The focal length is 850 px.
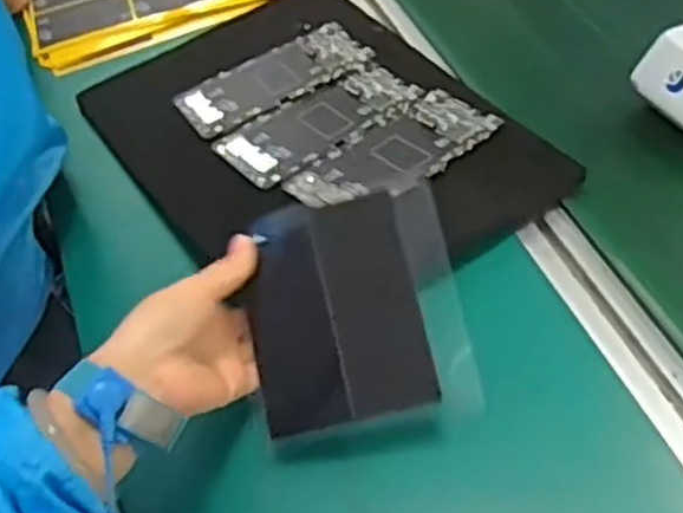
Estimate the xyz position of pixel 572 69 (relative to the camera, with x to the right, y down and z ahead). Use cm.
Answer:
(18.5, -14.9, 69.1)

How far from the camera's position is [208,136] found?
2.183 ft

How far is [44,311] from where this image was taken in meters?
0.64

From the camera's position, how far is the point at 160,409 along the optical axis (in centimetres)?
42.8

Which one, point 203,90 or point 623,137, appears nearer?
point 623,137

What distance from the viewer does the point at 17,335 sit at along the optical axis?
0.62 metres

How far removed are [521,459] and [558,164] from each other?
23.8cm

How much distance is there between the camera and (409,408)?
0.47 meters

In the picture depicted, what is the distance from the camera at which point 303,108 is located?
672 mm

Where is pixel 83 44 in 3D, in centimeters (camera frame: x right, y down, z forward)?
(-24.1, -19.7, 81.2)

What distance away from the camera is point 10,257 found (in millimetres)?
594

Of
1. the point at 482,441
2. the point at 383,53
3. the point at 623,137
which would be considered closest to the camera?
the point at 482,441

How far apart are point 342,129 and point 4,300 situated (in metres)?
0.27

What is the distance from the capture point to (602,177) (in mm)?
599

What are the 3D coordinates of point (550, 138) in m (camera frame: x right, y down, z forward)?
(0.152, -0.085, 0.622)

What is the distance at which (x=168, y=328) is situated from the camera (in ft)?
1.50

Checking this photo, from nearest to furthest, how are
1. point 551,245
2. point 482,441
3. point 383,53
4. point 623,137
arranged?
point 482,441 < point 551,245 < point 623,137 < point 383,53

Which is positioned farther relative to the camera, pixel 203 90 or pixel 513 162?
pixel 203 90

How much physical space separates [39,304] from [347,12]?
1.182ft

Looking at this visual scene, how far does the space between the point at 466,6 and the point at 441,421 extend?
17.80 inches

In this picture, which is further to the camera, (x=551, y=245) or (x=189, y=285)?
(x=551, y=245)

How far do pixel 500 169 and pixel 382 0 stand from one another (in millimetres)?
266

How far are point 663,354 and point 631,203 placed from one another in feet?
0.41
